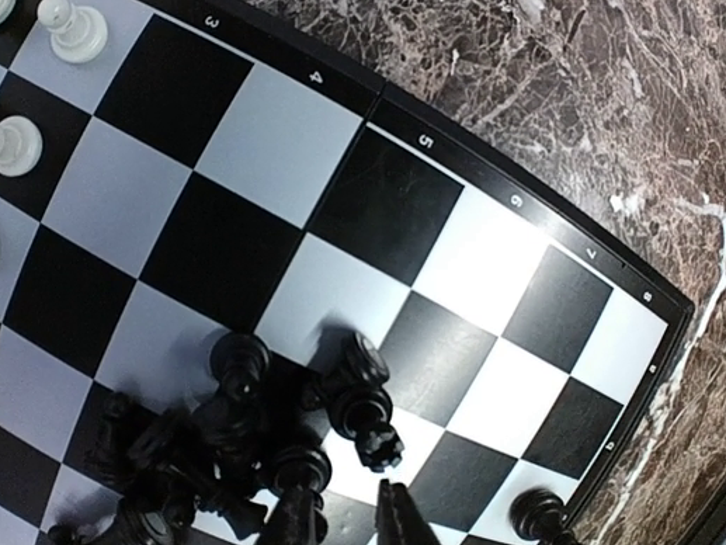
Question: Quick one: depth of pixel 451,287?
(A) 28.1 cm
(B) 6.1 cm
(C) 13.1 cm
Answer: C

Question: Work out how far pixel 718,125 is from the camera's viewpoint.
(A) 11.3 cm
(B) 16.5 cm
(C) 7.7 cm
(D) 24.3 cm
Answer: B

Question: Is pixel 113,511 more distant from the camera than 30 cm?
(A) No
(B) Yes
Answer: A

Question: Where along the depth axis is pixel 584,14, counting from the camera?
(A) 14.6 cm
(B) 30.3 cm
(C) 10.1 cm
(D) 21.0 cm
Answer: A

